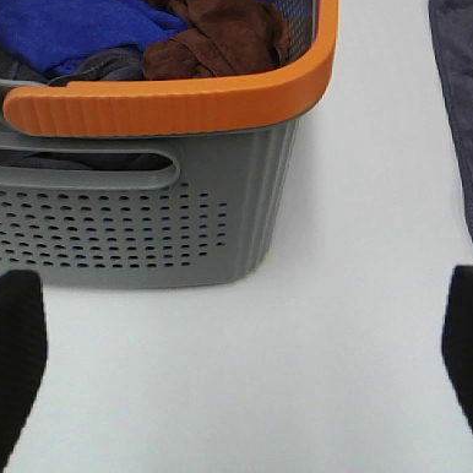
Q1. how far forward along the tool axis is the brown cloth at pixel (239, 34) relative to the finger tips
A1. Looking down the gripper's axis, the fingertips are behind the brown cloth at pixel (239, 34) by 34.8 centimeters.

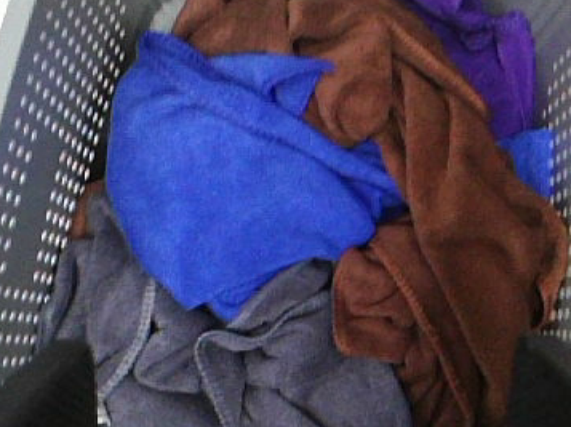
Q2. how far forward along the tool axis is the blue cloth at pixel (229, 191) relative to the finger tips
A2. Looking down the gripper's axis, the fingertips are behind the blue cloth at pixel (229, 191) by 26.9 centimeters.

